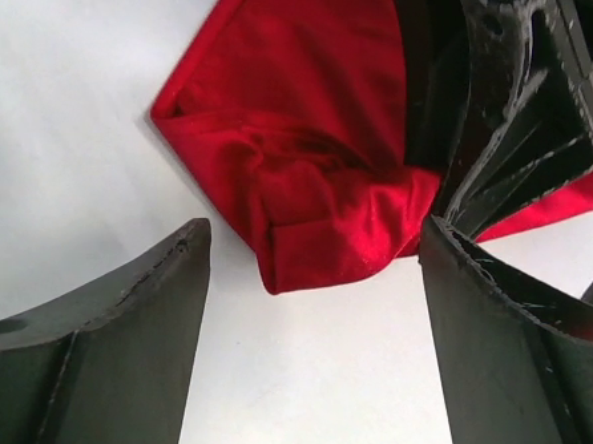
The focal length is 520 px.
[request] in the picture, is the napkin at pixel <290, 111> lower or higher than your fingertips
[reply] In the picture, the napkin at pixel <290, 111> appears higher than the fingertips.
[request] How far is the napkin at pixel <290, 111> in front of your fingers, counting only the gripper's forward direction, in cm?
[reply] I'd say 7.2 centimeters.
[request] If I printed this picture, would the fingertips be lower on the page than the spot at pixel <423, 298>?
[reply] No.
